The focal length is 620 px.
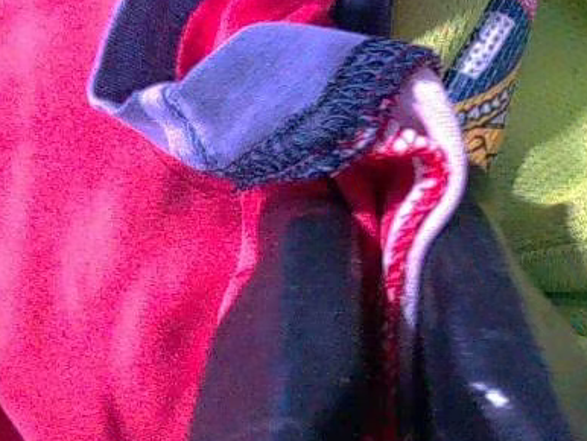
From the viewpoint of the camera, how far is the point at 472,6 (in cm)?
9.1

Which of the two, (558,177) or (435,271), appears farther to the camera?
(558,177)

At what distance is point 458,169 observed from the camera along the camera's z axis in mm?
67

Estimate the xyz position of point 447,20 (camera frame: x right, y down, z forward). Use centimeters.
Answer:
(2.4, -3.1, 9.1)

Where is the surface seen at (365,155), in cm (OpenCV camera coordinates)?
(0.8, -0.7, 7.0)

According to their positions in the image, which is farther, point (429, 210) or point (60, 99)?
point (60, 99)

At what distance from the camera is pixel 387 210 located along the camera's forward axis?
7.0 cm

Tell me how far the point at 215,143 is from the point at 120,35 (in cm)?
2.8

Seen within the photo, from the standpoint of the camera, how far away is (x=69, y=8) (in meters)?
0.107

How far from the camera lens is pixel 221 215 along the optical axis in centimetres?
10.2

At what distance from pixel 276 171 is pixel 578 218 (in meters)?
0.051

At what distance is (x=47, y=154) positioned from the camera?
103 millimetres

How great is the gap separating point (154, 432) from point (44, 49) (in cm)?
6.5

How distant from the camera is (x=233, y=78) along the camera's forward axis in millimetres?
80

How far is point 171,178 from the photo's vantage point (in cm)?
10.2

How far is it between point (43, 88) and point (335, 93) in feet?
0.195

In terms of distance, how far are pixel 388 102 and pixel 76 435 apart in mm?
65

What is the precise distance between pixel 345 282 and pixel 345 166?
0.55 inches

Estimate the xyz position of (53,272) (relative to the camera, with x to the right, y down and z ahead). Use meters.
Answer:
(-0.037, 0.008, 0.099)

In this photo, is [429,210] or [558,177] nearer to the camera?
[429,210]

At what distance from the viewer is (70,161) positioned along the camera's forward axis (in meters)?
0.103
